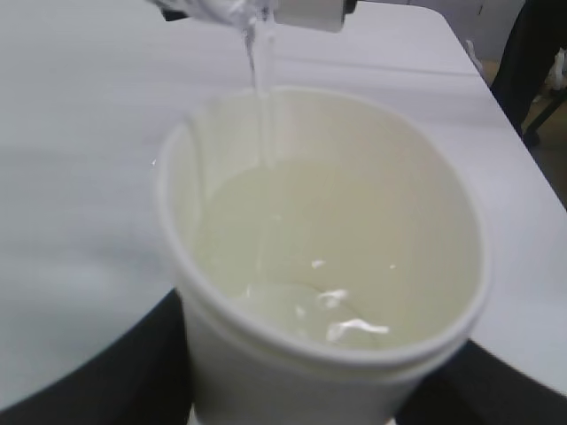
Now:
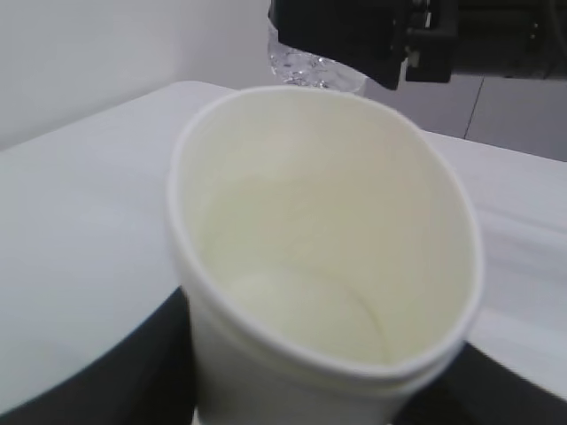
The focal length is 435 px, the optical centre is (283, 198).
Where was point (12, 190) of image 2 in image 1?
out of view
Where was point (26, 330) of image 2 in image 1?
out of view
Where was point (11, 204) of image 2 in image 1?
out of view
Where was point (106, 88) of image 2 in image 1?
out of view
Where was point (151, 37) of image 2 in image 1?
out of view
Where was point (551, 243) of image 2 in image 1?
[363, 81]
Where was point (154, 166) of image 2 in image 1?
out of view
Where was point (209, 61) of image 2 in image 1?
out of view
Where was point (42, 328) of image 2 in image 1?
out of view
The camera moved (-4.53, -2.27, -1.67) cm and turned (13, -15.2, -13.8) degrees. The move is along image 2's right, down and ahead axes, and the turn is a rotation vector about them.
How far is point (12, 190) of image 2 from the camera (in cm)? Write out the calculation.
In image 1: out of view, so can't triangulate
Depth ≈ 32.9 cm
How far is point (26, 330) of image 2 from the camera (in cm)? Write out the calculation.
In image 1: out of view, so can't triangulate
Depth ≈ 22.5 cm
